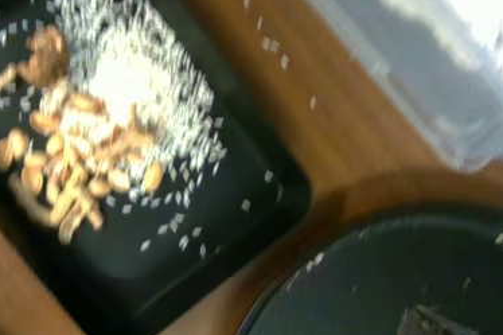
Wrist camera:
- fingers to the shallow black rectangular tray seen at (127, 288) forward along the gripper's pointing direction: 0.19 m
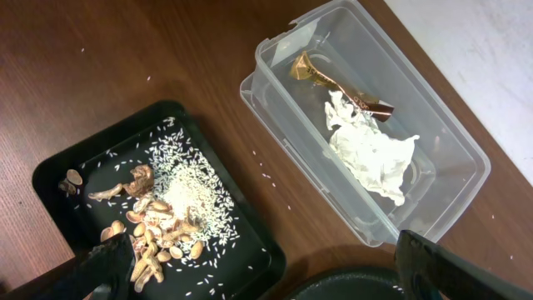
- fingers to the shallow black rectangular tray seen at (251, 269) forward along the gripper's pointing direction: 0.18 m
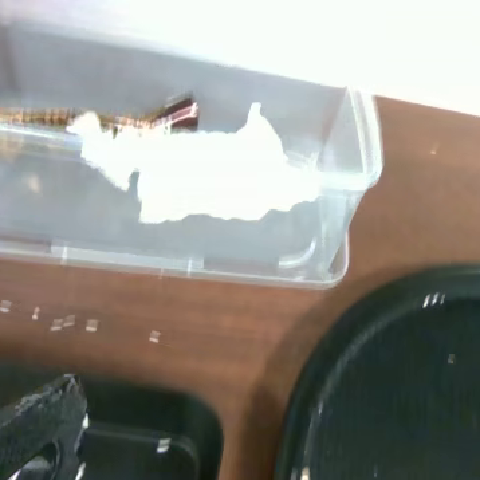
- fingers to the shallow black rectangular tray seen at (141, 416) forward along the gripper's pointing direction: 0.09 m
